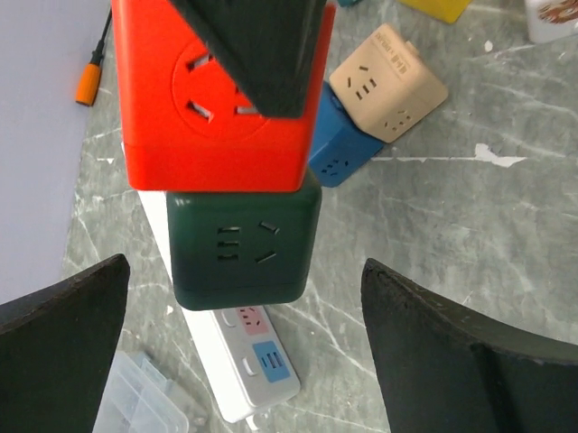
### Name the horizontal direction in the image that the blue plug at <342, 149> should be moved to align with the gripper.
left

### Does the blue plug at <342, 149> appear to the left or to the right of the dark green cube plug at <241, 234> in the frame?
right

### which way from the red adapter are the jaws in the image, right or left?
right

